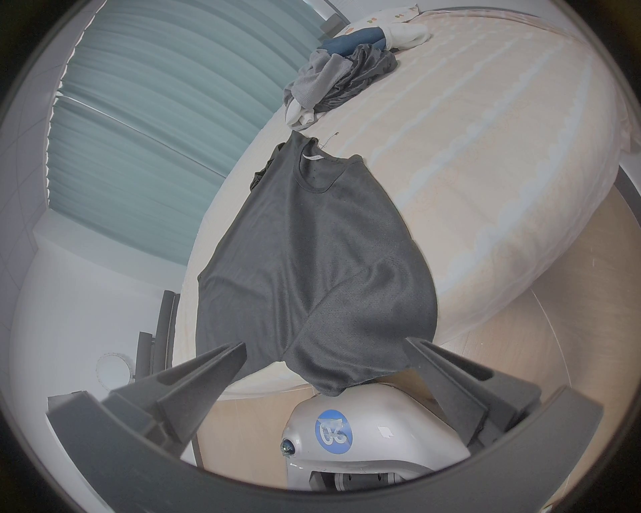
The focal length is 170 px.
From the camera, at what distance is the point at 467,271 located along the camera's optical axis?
0.300 feet

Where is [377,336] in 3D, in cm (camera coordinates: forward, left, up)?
(12.5, -4.5, -6.2)

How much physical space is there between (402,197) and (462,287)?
0.088 m

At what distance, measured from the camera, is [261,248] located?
0.947ft

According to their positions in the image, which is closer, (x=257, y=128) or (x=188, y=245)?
(x=257, y=128)

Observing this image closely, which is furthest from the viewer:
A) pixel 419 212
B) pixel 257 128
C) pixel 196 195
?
pixel 196 195

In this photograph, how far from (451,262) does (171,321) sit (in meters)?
2.687

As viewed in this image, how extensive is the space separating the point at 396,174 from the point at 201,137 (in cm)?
180.5

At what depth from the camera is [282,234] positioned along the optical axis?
0.253 m

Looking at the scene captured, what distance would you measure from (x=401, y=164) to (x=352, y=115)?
192 mm

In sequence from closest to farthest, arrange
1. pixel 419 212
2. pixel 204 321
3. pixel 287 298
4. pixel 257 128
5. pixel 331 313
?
pixel 419 212 < pixel 331 313 < pixel 287 298 < pixel 204 321 < pixel 257 128

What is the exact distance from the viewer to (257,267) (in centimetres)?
27.6

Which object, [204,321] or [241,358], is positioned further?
[204,321]

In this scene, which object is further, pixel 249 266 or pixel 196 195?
pixel 196 195

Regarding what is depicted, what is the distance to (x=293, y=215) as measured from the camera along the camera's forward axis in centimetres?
24.7

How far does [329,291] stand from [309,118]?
40.7 centimetres

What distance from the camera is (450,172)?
0.111m

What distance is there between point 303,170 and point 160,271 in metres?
2.774

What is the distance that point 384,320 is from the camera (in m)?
0.120

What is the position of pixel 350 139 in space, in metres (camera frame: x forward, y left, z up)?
(0.229, -0.046, 0.177)

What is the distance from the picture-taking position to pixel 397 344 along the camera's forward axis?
0.401 feet

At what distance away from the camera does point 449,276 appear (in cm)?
9.8

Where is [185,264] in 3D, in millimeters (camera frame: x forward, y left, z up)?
(2241, 2058, -122)
